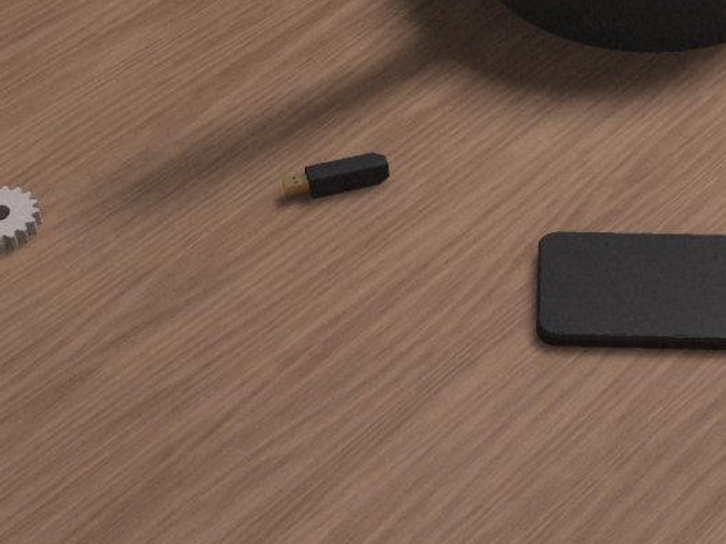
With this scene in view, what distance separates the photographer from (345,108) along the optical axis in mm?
892

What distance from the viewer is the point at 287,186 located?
83.5cm

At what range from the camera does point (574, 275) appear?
78.1 centimetres

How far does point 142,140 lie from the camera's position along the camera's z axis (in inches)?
34.77

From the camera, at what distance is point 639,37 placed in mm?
904

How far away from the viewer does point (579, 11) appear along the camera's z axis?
2.969 feet

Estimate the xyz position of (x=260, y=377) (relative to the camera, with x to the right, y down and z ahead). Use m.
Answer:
(-0.046, 0.048, 0.759)

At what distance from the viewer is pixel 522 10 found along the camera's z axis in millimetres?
934

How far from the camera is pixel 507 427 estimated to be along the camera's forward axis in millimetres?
729

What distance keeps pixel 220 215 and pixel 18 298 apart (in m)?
0.107

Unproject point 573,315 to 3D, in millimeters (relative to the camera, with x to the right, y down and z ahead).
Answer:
(96, 20, 763)

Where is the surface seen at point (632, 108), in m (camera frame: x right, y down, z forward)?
(0.142, -0.086, 0.877)

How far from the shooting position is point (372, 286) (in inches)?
31.34
